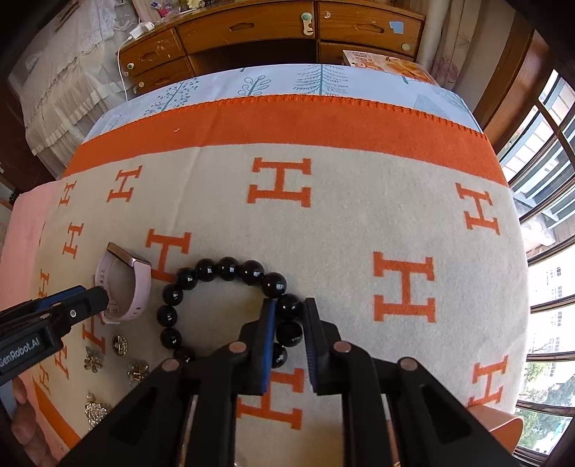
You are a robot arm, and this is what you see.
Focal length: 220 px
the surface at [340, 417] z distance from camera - 10.4 cm
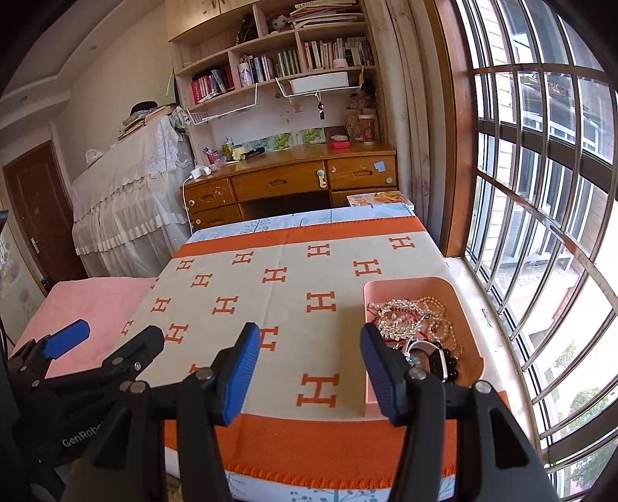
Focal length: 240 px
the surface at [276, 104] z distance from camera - 129.6 cm
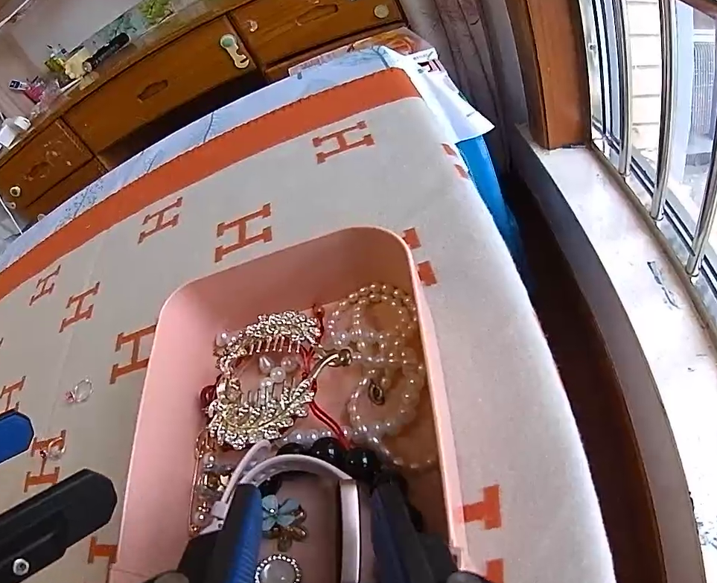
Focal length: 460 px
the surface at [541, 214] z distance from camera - 98.1 cm
